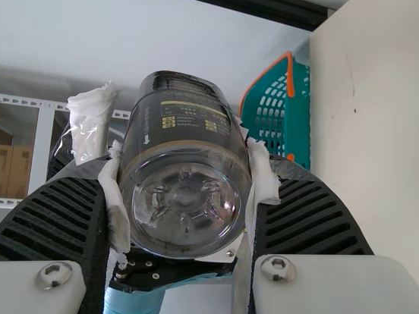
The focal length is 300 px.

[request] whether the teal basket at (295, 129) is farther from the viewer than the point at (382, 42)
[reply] yep
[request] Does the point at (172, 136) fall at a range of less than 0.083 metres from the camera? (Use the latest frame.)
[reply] nope
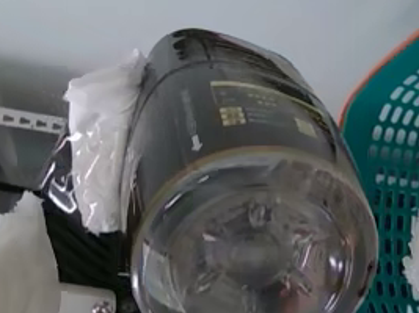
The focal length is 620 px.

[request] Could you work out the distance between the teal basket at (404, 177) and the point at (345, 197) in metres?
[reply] Close to 0.793 metres.
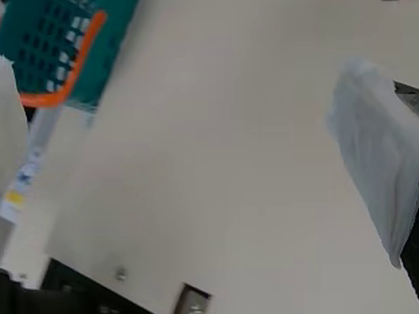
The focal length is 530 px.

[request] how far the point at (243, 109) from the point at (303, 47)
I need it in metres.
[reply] About 0.090 metres, straight-line.
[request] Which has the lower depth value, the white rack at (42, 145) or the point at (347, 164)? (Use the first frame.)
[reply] The nearer one is the point at (347, 164).
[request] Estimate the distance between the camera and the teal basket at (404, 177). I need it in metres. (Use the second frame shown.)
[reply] Approximately 0.893 metres.
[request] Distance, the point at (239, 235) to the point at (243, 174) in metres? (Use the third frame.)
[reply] Somewhere around 0.061 metres.
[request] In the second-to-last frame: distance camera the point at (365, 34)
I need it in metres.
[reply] Estimated at 0.946 metres.
